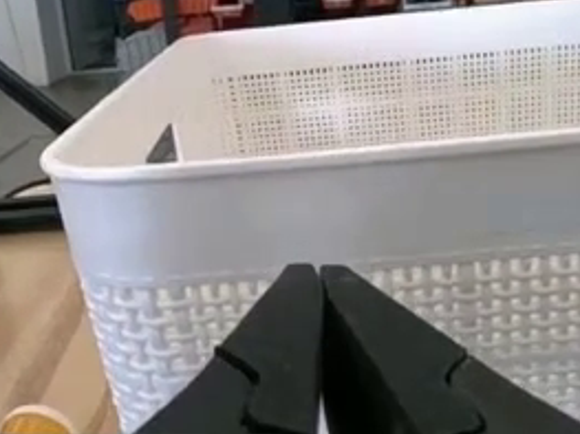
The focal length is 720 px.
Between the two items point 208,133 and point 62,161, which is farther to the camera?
point 208,133

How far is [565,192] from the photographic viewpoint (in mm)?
136

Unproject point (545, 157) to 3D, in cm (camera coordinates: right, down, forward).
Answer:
(4.7, -1.1, 13.3)

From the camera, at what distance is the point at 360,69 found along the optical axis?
1.316ft

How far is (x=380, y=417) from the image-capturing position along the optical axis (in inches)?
2.88

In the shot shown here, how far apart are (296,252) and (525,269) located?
0.147 ft

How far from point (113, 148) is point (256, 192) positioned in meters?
0.088

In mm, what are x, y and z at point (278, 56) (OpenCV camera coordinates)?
(-7, -91, 397)

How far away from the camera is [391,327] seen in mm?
83

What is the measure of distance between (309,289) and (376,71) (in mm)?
324

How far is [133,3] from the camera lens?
8.163 ft

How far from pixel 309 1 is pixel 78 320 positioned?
68.72 inches

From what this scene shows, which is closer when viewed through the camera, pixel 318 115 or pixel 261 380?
pixel 261 380

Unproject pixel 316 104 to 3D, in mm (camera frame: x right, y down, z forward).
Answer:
(14, -65, 407)

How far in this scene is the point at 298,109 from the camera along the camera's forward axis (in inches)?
16.00

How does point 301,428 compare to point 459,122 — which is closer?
point 301,428

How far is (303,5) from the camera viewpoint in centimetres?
212.7

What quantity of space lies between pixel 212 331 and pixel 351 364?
0.213 ft

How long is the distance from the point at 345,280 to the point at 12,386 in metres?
0.432

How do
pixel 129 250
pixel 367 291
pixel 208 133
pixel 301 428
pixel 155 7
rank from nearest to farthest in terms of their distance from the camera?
pixel 301 428, pixel 367 291, pixel 129 250, pixel 208 133, pixel 155 7

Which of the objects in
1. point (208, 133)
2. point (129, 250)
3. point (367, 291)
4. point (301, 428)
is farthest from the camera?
point (208, 133)

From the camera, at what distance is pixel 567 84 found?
15.95 inches

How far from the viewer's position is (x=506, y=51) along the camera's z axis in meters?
0.398
